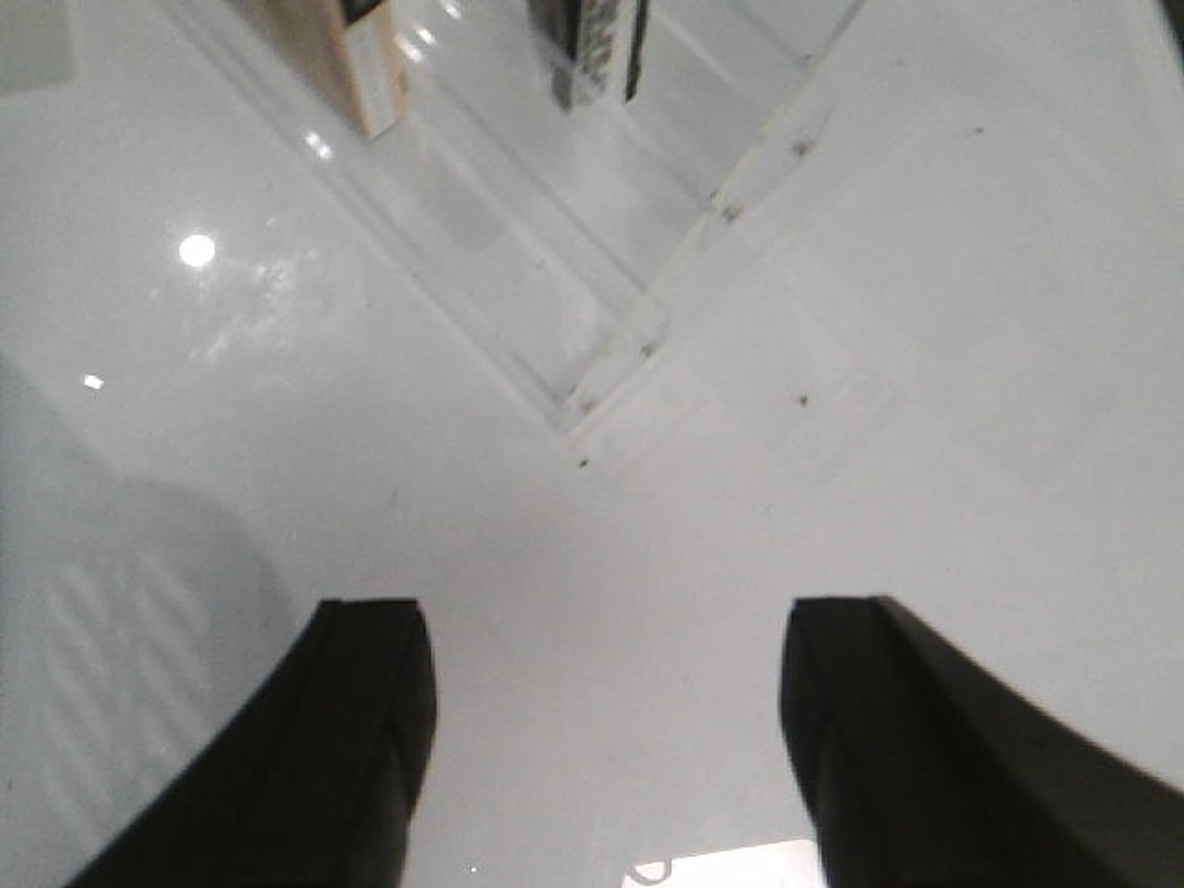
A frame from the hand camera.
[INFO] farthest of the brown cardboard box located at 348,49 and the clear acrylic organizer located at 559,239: clear acrylic organizer
